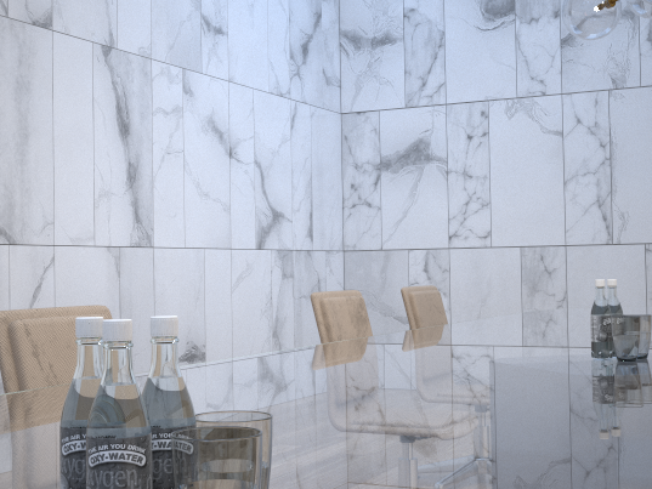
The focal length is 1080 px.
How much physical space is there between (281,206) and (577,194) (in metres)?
2.42

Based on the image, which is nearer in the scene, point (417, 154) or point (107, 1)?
point (107, 1)

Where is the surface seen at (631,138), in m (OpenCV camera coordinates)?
(2.44, -0.84, 8.69)

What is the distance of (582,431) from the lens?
65.4 inches

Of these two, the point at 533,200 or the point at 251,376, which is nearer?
the point at 251,376

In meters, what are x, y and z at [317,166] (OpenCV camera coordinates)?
(-0.08, -0.67, 9.32)

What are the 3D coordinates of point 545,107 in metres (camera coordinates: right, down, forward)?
(1.82, -1.14, 8.99)

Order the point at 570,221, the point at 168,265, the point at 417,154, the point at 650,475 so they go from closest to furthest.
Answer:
the point at 650,475 → the point at 168,265 → the point at 570,221 → the point at 417,154

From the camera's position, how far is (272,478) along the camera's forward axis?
1310 millimetres

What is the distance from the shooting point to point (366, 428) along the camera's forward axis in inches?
67.3

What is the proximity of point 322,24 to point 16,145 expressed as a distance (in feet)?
13.8

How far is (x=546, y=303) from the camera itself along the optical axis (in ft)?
29.4

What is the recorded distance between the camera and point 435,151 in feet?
30.8

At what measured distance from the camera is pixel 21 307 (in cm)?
589

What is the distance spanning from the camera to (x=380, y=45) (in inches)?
379

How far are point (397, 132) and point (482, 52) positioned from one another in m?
1.01

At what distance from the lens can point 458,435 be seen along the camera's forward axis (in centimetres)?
164

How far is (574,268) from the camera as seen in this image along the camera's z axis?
29.1ft

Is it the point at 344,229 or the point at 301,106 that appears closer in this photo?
the point at 301,106

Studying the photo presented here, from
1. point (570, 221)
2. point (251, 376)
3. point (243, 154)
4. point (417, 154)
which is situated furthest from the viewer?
point (417, 154)

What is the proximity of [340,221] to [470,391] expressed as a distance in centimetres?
753

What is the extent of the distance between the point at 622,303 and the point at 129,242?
411 centimetres

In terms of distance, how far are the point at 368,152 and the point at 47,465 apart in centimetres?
836
